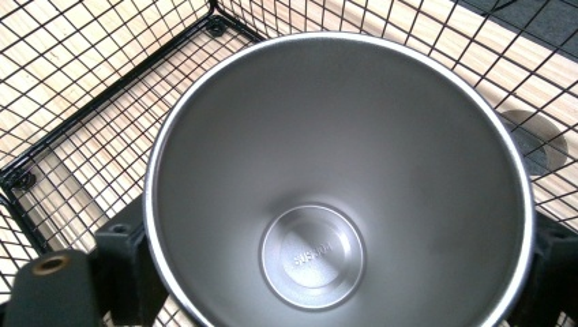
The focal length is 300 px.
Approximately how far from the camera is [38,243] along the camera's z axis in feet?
0.589

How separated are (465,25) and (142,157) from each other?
10.31 inches

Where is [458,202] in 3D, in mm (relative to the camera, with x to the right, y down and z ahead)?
(33, 7, 57)

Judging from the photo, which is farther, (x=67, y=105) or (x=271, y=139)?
(x=67, y=105)

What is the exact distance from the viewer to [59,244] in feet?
0.590

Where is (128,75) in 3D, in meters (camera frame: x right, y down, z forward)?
(-0.119, -0.067, 0.221)

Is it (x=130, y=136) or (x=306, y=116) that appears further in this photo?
(x=130, y=136)

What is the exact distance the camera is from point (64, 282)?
42 mm

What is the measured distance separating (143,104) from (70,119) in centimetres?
5.0

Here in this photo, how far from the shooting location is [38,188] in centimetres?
19.4

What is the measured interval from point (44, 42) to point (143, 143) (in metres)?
0.142

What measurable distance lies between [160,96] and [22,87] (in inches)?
4.52

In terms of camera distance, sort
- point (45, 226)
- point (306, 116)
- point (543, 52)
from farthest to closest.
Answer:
point (543, 52) → point (45, 226) → point (306, 116)

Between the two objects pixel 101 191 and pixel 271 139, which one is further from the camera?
pixel 101 191

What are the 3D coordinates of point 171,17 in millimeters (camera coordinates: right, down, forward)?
(-98, -124, 248)

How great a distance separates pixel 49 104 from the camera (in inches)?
8.73

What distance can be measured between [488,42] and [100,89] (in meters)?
0.299

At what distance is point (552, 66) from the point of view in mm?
213

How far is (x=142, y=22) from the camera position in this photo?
247mm

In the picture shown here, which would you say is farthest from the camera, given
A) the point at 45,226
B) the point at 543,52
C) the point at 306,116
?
the point at 543,52

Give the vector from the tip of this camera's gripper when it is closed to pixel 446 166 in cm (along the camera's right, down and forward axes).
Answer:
(2.3, -0.8, -5.3)

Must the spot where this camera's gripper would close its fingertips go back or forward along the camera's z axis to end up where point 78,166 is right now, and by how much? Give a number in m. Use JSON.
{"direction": "forward", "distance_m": 0.085}

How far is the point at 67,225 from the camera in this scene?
7.26 inches

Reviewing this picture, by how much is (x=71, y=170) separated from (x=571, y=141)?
0.332 metres

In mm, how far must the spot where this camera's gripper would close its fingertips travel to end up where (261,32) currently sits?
166

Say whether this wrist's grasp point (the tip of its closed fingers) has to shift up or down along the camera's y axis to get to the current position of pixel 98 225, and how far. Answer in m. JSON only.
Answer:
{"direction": "down", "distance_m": 0.030}

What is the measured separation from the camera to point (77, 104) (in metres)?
0.221
